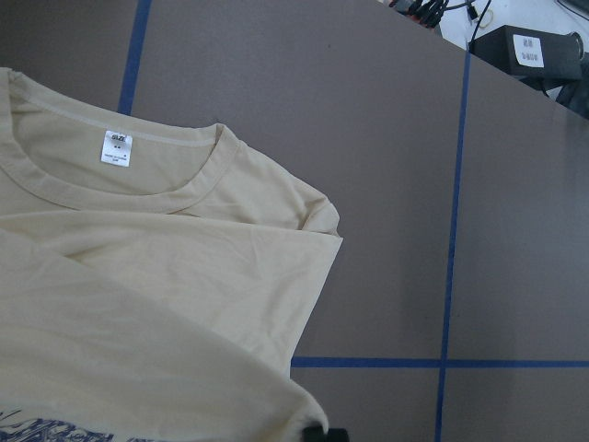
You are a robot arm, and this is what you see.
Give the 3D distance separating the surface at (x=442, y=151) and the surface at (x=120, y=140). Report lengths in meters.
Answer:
0.376 m
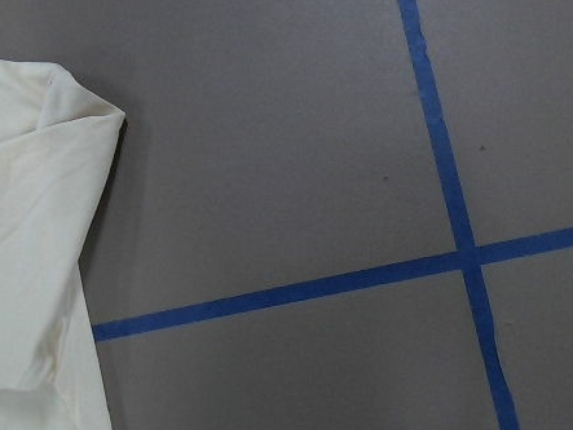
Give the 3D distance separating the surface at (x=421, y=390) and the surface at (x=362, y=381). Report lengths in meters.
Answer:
0.031 m
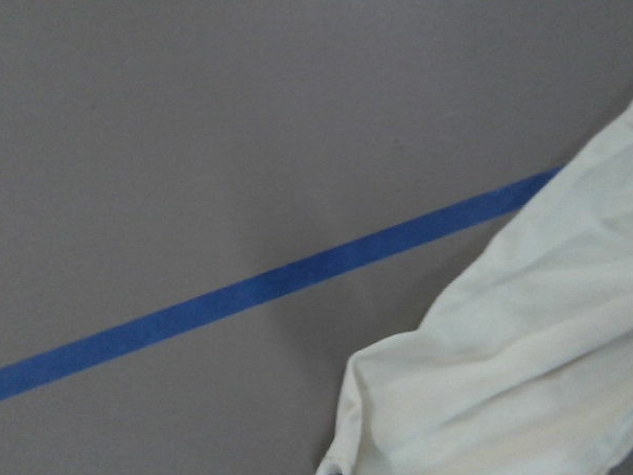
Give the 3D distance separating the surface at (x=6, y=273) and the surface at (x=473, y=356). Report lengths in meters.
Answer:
0.164 m
